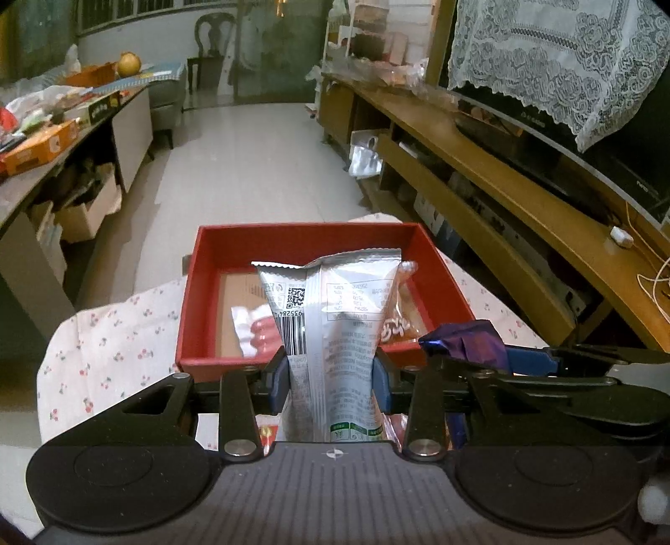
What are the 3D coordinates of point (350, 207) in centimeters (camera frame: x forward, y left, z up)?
(109.5, -5.7, 26.9)

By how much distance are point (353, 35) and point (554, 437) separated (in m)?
1.714

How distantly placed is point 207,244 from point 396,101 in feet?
2.649

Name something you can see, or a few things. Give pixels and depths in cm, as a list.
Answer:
- silver packet (335,319): 13.2 cm
- red box (293,239): 38.2 cm

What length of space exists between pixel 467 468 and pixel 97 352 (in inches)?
14.40

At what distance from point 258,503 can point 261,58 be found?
281.0cm

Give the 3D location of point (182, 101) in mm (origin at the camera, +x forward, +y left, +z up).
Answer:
(1393, 852, 1018)

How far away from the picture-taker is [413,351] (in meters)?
0.267

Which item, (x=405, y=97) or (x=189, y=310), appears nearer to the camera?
(x=189, y=310)

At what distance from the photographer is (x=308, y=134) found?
1664 millimetres

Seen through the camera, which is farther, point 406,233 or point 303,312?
point 406,233

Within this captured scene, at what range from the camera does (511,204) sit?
41.4 cm

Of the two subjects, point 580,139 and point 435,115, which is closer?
point 580,139

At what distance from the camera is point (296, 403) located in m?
0.129

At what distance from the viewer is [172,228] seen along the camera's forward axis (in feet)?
2.958

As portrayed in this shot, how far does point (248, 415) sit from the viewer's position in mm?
73

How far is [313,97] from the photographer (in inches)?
91.51

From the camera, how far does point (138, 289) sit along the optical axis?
2.323 ft
